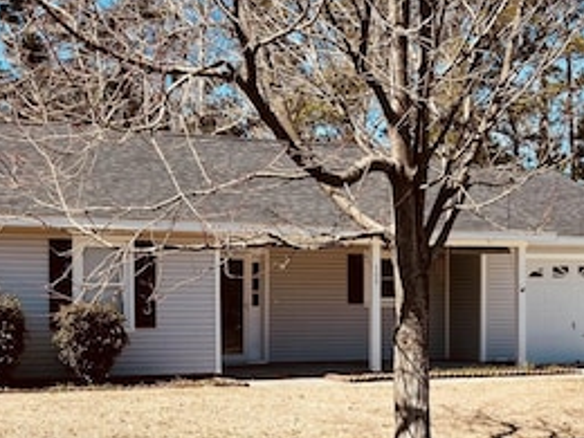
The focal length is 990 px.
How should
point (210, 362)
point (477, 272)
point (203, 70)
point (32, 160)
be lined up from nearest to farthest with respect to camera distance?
1. point (203, 70)
2. point (32, 160)
3. point (210, 362)
4. point (477, 272)

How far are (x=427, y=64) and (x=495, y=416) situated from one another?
4.76 meters

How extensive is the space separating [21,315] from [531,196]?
1114 centimetres

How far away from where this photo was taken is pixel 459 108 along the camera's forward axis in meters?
8.05

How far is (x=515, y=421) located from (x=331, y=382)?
4401mm

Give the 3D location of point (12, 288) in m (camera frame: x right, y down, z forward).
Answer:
(-4.05, 1.01, 14.18)

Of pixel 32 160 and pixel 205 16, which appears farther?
pixel 32 160

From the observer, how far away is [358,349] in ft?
60.8

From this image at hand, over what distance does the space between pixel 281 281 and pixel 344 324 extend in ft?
4.88

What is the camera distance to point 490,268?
735 inches

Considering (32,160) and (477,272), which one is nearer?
(32,160)

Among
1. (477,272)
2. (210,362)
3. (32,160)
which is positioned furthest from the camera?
(477,272)

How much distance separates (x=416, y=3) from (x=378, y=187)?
10815mm

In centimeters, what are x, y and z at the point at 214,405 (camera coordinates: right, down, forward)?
(-91, 220, 1146)

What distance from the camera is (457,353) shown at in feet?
64.0

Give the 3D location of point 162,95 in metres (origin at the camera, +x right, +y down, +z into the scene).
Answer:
(-0.87, -0.82, 6.77)

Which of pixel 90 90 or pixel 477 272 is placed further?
pixel 477 272

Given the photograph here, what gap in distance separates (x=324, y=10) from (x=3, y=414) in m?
5.93

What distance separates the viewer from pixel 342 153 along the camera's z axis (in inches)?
603

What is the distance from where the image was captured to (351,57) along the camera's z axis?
24.3 feet

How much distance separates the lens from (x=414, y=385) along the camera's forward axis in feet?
25.6

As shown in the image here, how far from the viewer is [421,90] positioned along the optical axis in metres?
7.34

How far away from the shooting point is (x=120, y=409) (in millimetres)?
10980
